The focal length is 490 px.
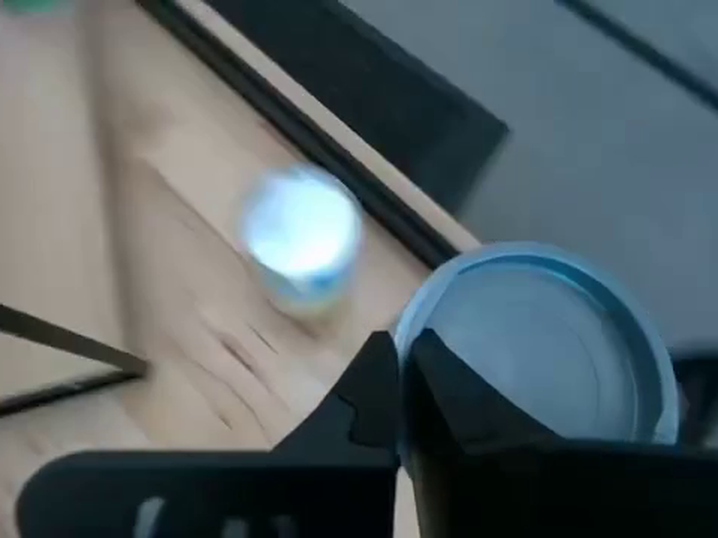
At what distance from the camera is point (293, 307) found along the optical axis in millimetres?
319

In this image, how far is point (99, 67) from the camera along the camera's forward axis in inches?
15.79

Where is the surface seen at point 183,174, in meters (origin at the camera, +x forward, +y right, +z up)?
(0.396, -0.146, 0.079)

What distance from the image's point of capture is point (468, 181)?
111.5 cm

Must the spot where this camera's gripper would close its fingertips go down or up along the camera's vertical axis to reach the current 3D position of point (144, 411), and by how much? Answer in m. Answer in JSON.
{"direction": "down", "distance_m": 0.080}

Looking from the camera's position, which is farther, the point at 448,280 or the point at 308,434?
the point at 448,280

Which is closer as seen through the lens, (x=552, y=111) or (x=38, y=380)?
(x=38, y=380)

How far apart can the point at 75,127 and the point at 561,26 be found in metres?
1.369

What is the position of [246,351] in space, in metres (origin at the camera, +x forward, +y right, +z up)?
(0.346, -0.082, -0.060)

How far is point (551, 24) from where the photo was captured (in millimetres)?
1336

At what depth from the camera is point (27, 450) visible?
317 millimetres

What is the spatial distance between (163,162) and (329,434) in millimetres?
390

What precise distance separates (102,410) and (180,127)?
237 millimetres

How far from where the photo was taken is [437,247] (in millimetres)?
364

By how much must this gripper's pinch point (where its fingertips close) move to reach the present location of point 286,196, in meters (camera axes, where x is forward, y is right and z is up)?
(0.170, -0.050, 0.061)

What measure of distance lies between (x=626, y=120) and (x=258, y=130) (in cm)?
115.6

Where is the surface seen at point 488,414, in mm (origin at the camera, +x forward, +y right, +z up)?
(67, 18, -20)

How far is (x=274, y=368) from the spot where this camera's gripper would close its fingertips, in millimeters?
248

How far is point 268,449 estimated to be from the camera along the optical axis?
32.4cm

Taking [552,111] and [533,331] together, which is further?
[552,111]

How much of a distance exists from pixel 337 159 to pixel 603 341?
11.71 inches

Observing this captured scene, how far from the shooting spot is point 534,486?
0.141 feet

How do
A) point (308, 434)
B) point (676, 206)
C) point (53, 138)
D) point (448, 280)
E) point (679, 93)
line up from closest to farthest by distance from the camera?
point (308, 434)
point (448, 280)
point (53, 138)
point (676, 206)
point (679, 93)

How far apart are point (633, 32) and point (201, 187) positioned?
1.440m

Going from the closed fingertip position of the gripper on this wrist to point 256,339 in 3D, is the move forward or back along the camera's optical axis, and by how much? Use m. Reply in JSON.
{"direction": "forward", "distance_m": 0.240}

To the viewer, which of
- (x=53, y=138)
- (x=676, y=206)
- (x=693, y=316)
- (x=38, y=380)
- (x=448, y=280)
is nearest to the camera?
(x=448, y=280)

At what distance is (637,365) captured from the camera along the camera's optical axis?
117 mm
